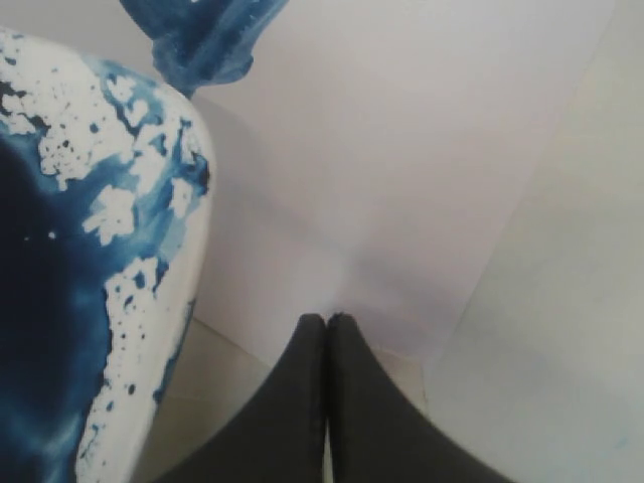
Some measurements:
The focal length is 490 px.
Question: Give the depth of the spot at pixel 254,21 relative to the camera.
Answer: 6.9 inches

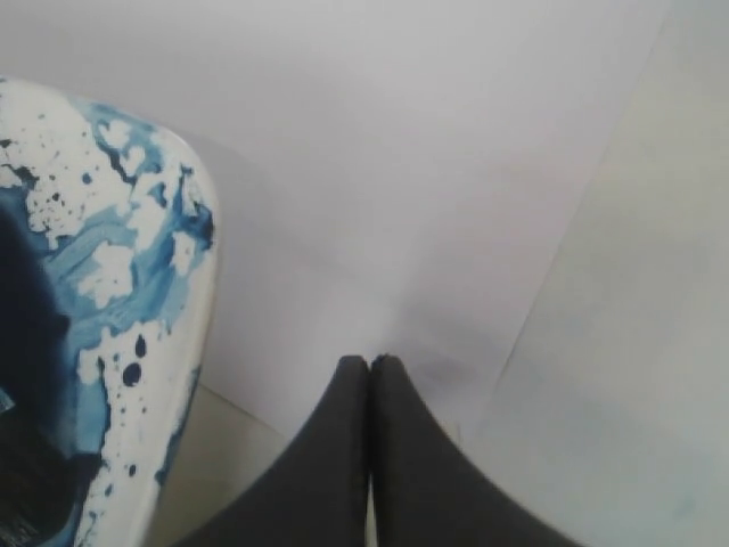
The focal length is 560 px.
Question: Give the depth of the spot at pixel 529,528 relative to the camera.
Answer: 2.5 inches

